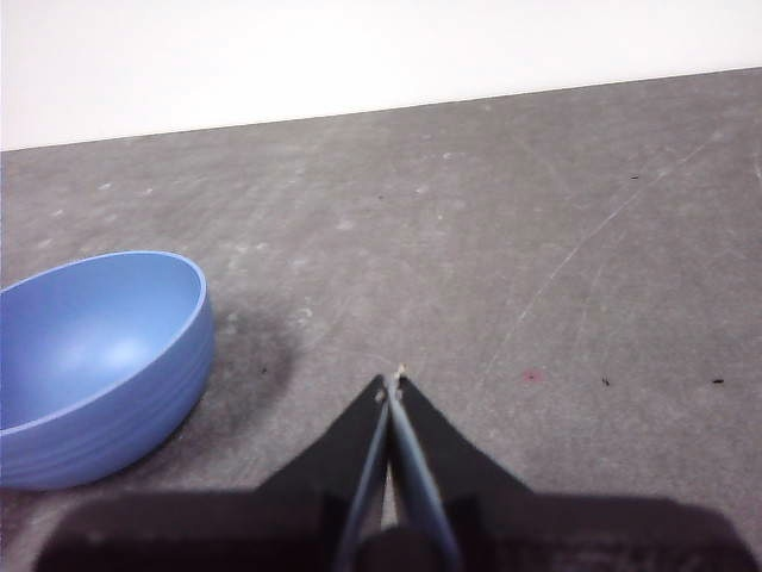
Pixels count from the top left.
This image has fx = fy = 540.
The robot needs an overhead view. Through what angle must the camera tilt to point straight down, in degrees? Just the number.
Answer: 57
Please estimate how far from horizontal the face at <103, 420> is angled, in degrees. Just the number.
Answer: 77
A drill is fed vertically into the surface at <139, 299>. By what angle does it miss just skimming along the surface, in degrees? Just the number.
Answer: 15
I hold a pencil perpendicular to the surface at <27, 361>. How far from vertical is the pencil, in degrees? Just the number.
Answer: 71
